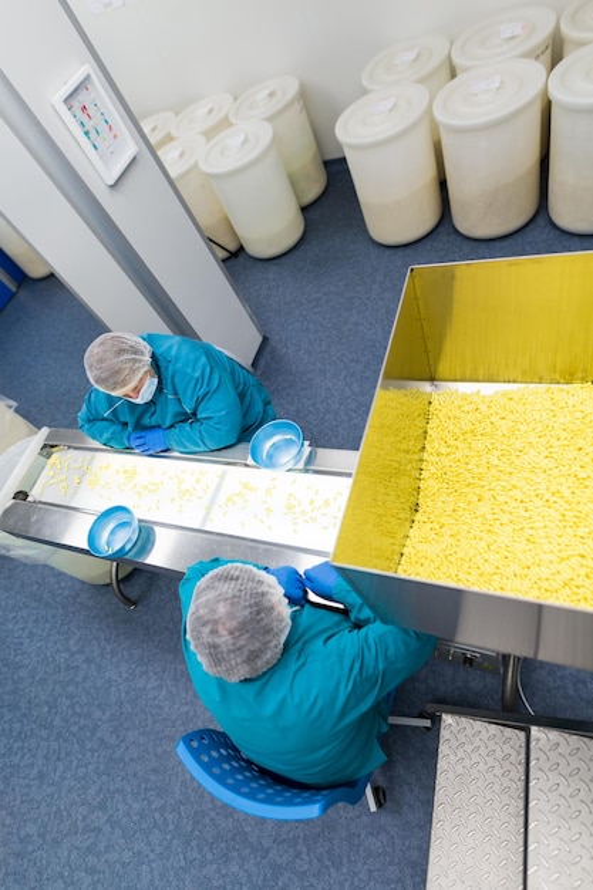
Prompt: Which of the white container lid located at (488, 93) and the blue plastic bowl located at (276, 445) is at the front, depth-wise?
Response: blue plastic bowl

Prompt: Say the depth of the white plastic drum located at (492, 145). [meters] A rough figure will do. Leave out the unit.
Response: 2.41

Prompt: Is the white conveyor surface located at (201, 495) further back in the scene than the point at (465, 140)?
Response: no

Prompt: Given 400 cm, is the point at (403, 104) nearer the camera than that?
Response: yes

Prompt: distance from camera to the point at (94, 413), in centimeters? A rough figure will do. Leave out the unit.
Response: 197

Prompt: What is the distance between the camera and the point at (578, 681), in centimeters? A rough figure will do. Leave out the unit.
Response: 178

